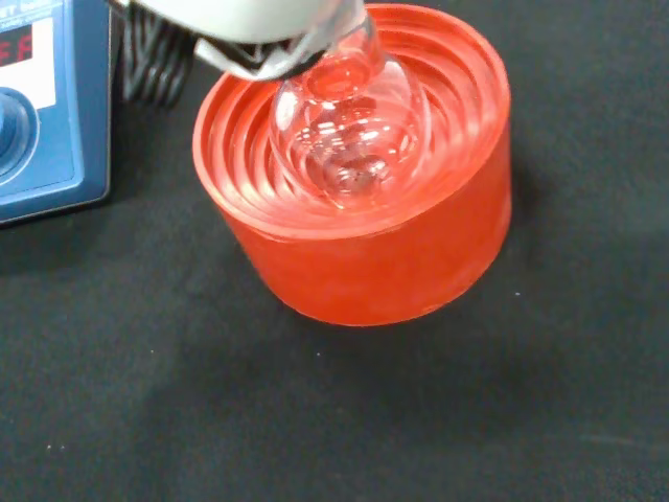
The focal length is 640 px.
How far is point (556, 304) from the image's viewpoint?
0.620 ft

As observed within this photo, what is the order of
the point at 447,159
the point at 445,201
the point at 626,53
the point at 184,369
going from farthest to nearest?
the point at 626,53
the point at 184,369
the point at 447,159
the point at 445,201

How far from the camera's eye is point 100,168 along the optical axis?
0.24 meters

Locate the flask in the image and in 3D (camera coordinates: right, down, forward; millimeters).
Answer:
(349, 123), at (3, -37, 182)

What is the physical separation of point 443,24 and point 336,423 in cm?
12.5

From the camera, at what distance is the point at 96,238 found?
0.25 metres

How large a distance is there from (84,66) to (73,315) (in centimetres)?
9.8

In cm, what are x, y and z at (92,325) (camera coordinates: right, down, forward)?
(-8.5, 2.6, 22.4)

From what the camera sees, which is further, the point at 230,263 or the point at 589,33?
the point at 589,33

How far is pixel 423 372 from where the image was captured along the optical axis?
18.7 centimetres

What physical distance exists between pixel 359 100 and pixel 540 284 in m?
0.08

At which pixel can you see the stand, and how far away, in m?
(389, 266), 0.173 m

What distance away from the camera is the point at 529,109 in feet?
0.76

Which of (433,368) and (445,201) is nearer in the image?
(445,201)

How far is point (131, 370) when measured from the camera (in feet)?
0.69

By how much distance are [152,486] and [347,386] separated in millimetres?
63

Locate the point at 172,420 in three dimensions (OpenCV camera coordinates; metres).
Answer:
(-0.050, 0.052, 0.197)

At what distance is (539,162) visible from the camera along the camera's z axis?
219 millimetres

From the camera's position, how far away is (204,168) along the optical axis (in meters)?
0.19
